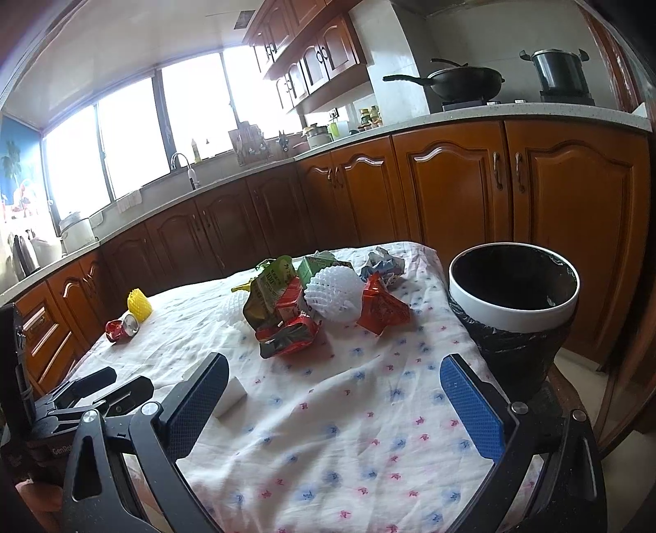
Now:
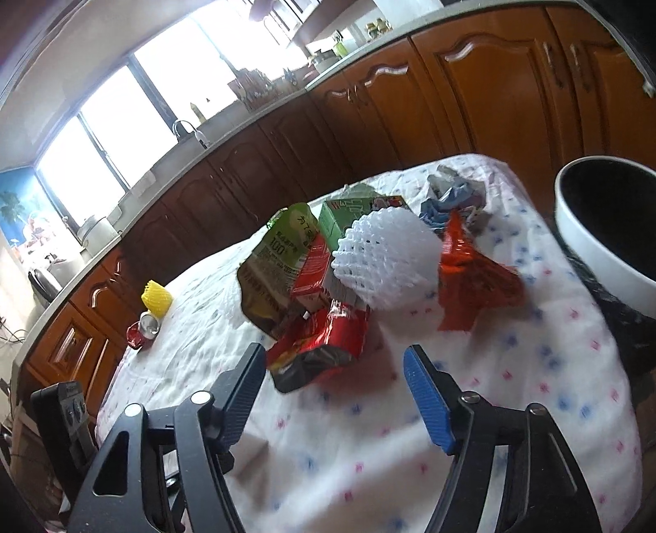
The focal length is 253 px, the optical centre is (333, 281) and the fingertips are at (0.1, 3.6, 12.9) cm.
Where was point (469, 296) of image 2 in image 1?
[378, 315]
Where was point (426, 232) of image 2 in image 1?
[359, 281]
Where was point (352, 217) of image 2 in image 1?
[320, 268]
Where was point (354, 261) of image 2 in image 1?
[318, 289]
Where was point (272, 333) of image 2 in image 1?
[259, 329]
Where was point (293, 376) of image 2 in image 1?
[273, 347]
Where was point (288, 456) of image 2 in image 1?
[261, 398]
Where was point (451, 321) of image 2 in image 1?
[367, 327]
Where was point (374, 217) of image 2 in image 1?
[332, 269]
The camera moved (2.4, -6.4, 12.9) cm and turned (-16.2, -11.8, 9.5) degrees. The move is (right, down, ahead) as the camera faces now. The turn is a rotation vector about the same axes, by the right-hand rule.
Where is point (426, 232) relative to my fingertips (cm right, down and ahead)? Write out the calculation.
Same point in image 1: (359, 281)
Lens distortion: small
With the camera's turn undone = (359, 281) rotated by (16.2, 11.8, -9.5) degrees = (409, 196)
Disparity in y = 196 − 232 = -36 px
Pixels from centre = 196 − 281 = -85 px
Depth = (focal length × move down − pixels from centre × move ahead) ÷ disparity = (253 × (-6.4) − (-85) × 12.9) ÷ (-36) = (-1619.2 − (-1096.5)) ÷ (-36) = -522.7 ÷ (-36) = 14.5 cm
Right of the camera ≈ 5.7 cm
Down from the camera ≈ -3.0 cm
From the fingertips = (right, down, depth) − fingertips = (5.7, -3.0, 14.5) − (0.1, 3.6, 12.9) = (5.6, -6.6, 1.6) cm
Would closing now pinch that exact spot? no
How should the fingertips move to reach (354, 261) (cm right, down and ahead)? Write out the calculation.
Same point in image 1: (318, 289)
Lens distortion: small
With the camera's turn undone = (318, 289) rotated by (16.2, 11.8, -9.5) degrees = (366, 214)
Disparity in y = 214 − 261 = -47 px
Pixels from centre = 214 − 281 = -67 px
Depth = (focal length × move down − pixels from centre × move ahead) ÷ disparity = (253 × (-6.4) − (-67) × 12.9) ÷ (-47) = (-1619.2 − (-864.3)) ÷ (-47) = -754.9 ÷ (-47) = 16.1 cm
Right of the camera = (x − centre x) × depth ÷ focal length = (354 − 333) × 16.1 ÷ 253 = 1.3 cm
Down from the camera = (y − centre y) × depth ÷ focal length = (261 − 281) × 16.1 ÷ 253 = -1.3 cm
From the fingertips = (right, down, depth) − fingertips = (1.3, -1.3, 16.1) − (0.1, 3.6, 12.9) = (1.2, -4.9, 3.2) cm
Would closing now pinch that exact spot? no
